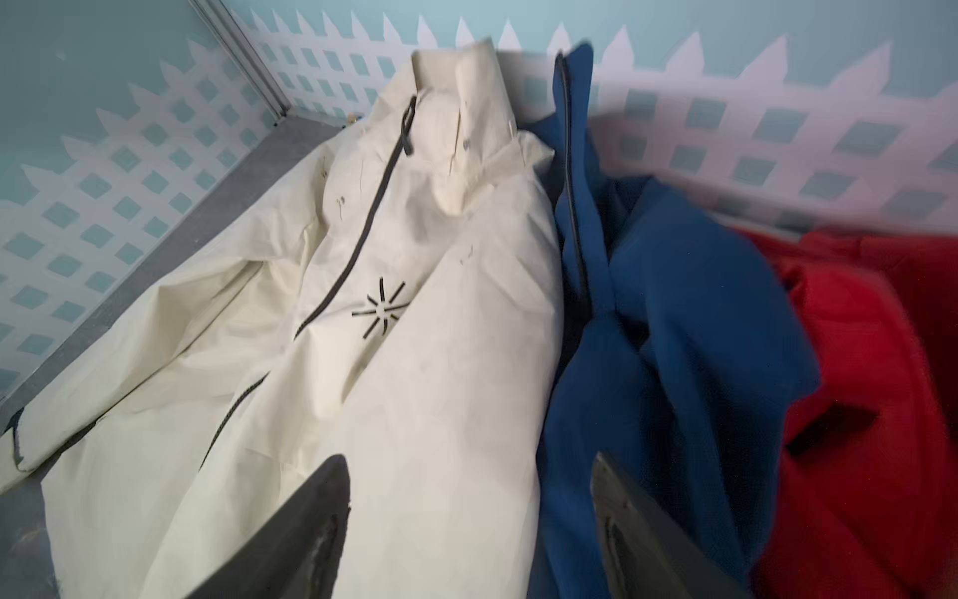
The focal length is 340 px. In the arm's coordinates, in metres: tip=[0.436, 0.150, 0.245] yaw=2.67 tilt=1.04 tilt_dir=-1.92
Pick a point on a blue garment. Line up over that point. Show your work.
Blue garment: at (674, 320)
Where the gripper would land: (506, 498)
Offset right in the image ≈ 0.079 m
Offset up in the image ≈ 0.057 m
Image right, in the arm's axes = (cos(yaw), sin(yaw)) = (cos(2.67), sin(2.67)) = (-0.891, 0.454)
Image up, in the arm's axes = (-sin(yaw), cos(yaw)) = (-0.454, -0.891)
Move = offset right × image right + offset up × image up = 0.079 × (-0.891, 0.454) + 0.057 × (-0.454, -0.891) = (-0.096, -0.015) m
New position = tip + move = (0.436, 0.150) + (-0.096, -0.015) = (0.340, 0.135) m
Length of the move = √((-0.096)² + (-0.015)²) = 0.097 m
Lined up before the move (within 0.02 m)? 0.097 ≥ 0.02, so no
